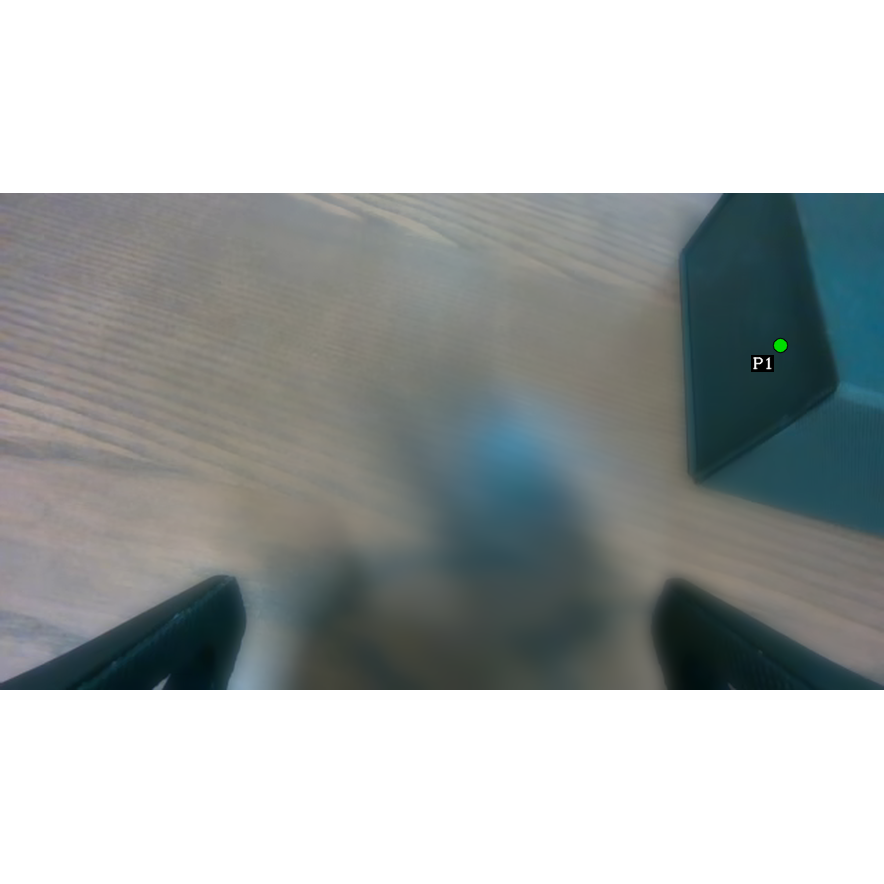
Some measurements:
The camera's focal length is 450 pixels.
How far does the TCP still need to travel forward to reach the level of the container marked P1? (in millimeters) 113
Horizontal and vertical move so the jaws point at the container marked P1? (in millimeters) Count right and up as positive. (+139, +28)
